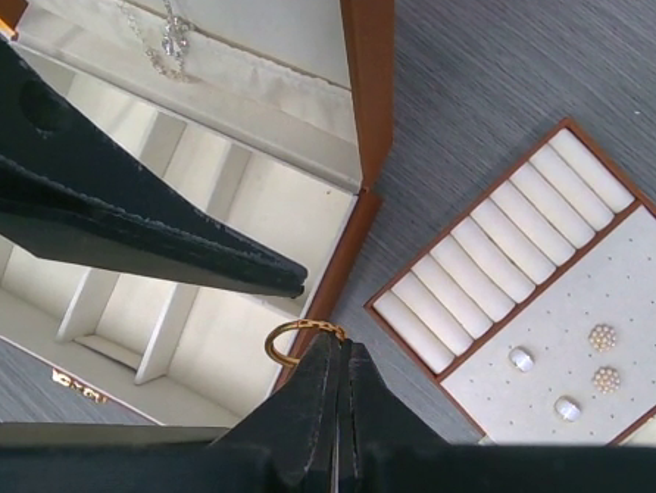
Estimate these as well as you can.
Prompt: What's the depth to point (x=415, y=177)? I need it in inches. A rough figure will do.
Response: 14 inches.

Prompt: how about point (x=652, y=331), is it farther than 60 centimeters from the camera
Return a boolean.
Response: False

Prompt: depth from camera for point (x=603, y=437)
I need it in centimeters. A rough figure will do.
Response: 31 centimeters.

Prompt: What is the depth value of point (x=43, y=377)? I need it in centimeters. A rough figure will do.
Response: 41 centimeters.

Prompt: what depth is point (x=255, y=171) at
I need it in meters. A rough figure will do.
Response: 0.37 meters.

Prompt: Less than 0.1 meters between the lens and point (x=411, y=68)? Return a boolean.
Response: False

